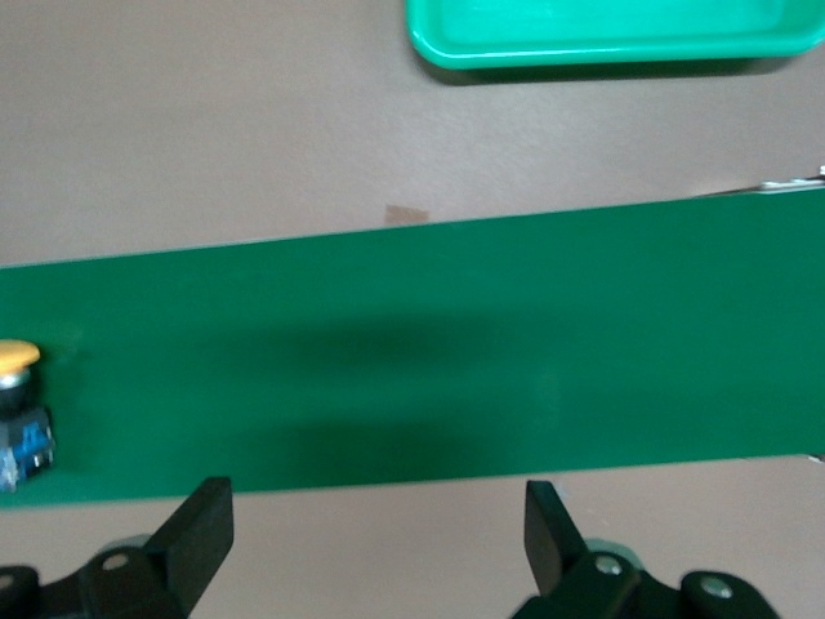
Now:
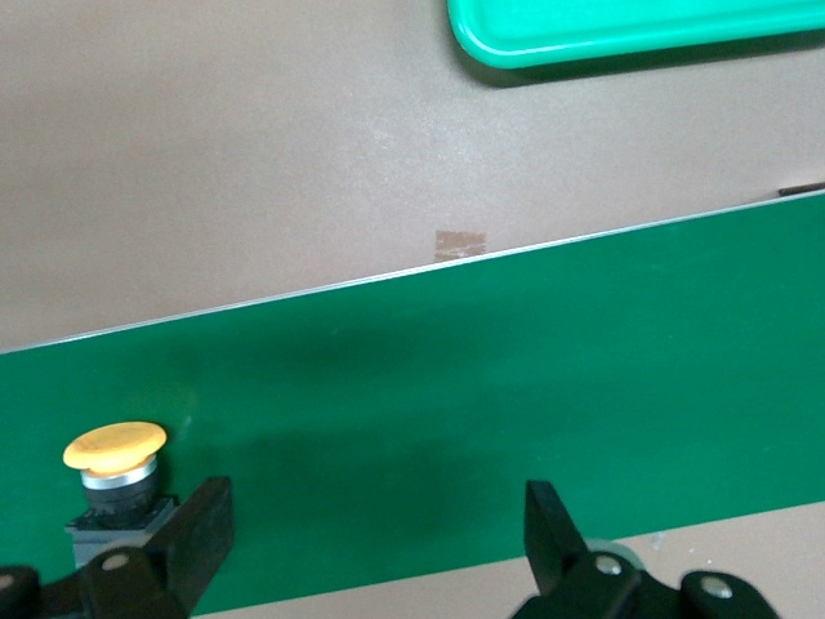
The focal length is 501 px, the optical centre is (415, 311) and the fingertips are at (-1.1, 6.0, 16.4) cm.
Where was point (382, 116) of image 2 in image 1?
[348, 102]
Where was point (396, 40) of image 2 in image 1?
[365, 37]
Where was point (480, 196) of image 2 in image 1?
[427, 178]
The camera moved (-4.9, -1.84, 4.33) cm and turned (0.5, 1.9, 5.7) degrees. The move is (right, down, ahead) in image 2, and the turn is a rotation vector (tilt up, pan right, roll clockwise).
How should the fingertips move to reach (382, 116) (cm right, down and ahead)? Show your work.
In image 1: (348, 102)
Lens distortion: small
Without the rotation = (348, 102) rotated by (-0.5, -1.9, -5.7) degrees = (311, 114)
Parallax in x = 311 - 382 = -71 px
Pixels from centre = 311 - 415 = -104 px
Depth = (focal length * move right - pixels from centre * move ahead) / parallax = (501 * (-4.9) - (-104) * 4.33) / (-71) = (-2454.9 - (-450.32)) / (-71) = -2004.58 / (-71) = 28.2 cm
Right of the camera = (x - centre x) * depth / focal length = (382 - 415) * 28.2 / 501 = -1.9 cm
Down from the camera = (y - centre y) * depth / focal length = (116 - 311) * 28.2 / 501 = -11.0 cm
From the fingertips = (right, down, depth) - fingertips = (-1.9, -11.0, 28.2) - (-1.1, 6.0, 16.4) = (-0.8, -17.0, 11.8) cm
Between the fingers? no
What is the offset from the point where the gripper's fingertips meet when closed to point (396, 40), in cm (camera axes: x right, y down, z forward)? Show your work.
In image 1: (365, 37)
Lens distortion: small
Without the rotation = (365, 37) rotated by (-0.5, -1.9, -5.7) degrees = (322, 48)
Parallax in x = 322 - 396 = -74 px
Pixels from centre = 322 - 415 = -93 px
Depth = (focal length * move right - pixels from centre * move ahead) / parallax = (501 * (-4.9) - (-93) * 4.33) / (-74) = (-2454.9 - (-402.69)) / (-74) = -2052.21 / (-74) = 27.7 cm
Right of the camera = (x - centre x) * depth / focal length = (396 - 415) * 27.7 / 501 = -1.1 cm
Down from the camera = (y - centre y) * depth / focal length = (40 - 311) * 27.7 / 501 = -15.0 cm
From the fingertips = (right, down, depth) - fingertips = (-1.1, -15.0, 27.7) - (-1.1, 6.0, 16.4) = (0.0, -21.0, 11.3) cm
Between the fingers? no
